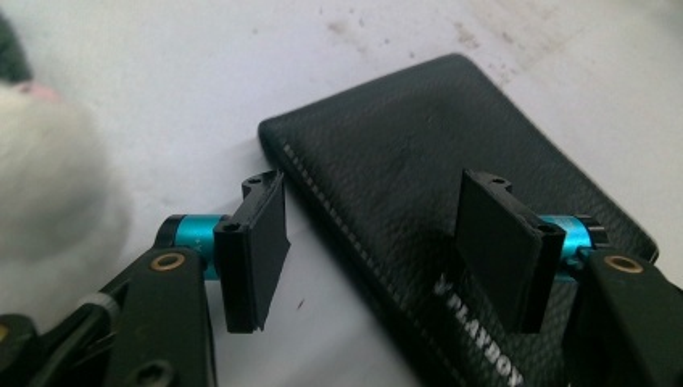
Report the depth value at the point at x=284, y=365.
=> about 9.3 cm
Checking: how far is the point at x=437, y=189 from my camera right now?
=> about 11.4 cm
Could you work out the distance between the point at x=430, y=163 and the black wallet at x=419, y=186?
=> about 1.3 cm
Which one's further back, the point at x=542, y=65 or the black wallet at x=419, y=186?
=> the point at x=542, y=65
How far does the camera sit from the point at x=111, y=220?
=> about 9.8 cm
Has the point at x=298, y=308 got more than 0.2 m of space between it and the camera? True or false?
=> false
